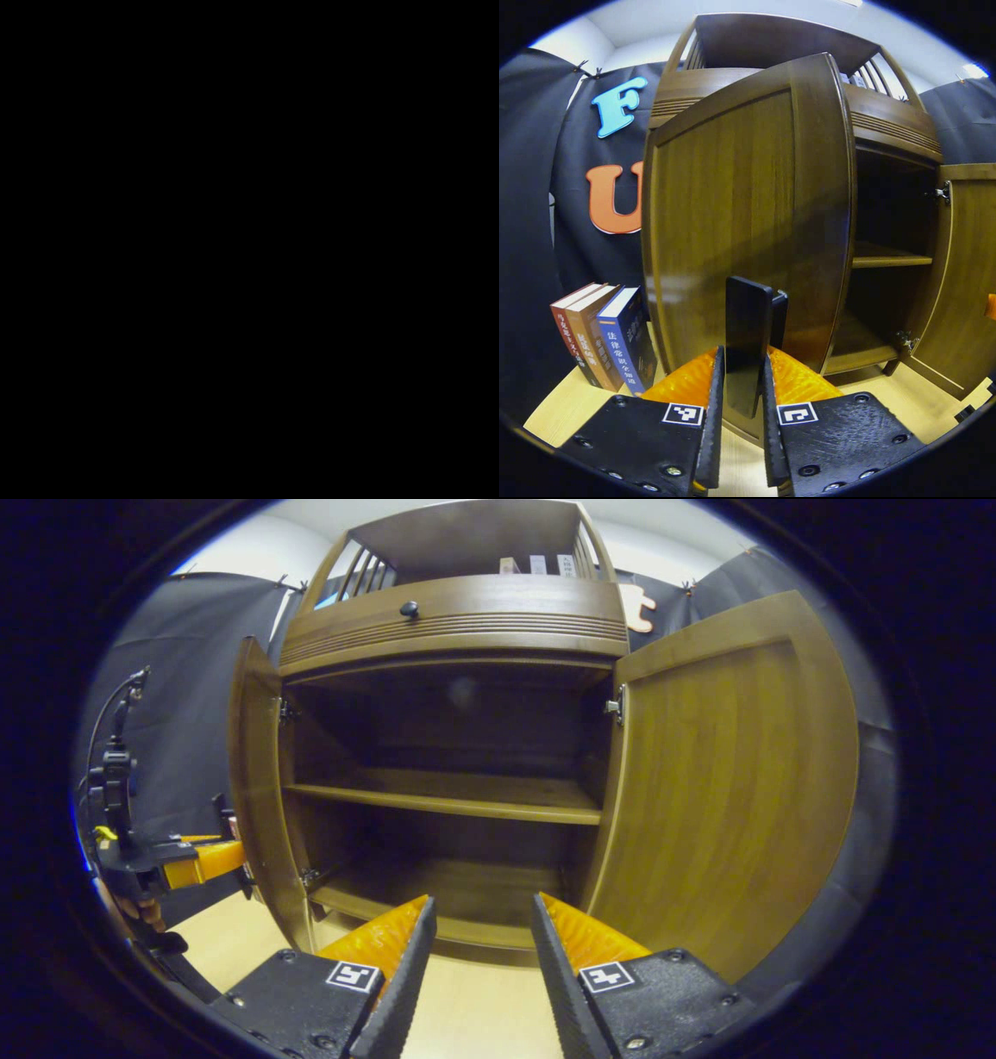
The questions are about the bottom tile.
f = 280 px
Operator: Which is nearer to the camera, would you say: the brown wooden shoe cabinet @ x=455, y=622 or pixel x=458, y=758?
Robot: The brown wooden shoe cabinet @ x=455, y=622
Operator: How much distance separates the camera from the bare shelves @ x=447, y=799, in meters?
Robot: About 0.394 m
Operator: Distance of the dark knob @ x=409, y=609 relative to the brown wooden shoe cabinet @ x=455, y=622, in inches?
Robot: About 2.8 in
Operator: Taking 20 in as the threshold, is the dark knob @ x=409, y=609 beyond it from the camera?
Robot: No
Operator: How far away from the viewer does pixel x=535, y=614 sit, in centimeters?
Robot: About 29.7 cm
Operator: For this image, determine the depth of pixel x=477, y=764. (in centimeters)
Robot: About 67.2 cm
